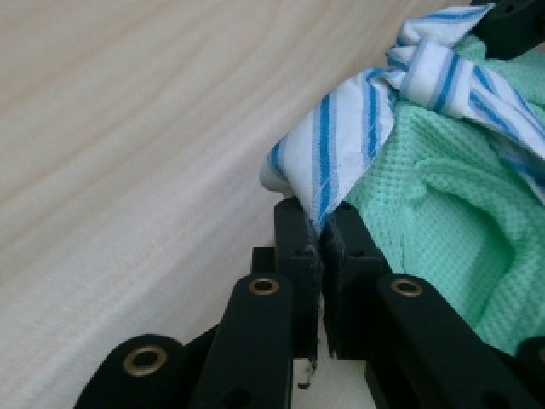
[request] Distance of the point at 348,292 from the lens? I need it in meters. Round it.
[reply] Roughly 0.08 m from the viewpoint.
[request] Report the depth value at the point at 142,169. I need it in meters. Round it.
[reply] Approximately 0.14 m.
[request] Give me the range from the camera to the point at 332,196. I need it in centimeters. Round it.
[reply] Maybe 9 cm.
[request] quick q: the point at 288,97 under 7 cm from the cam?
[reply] no
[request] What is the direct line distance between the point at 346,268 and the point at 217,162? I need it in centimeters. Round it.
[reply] Looks like 8 cm.
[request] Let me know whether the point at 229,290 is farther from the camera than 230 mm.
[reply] no
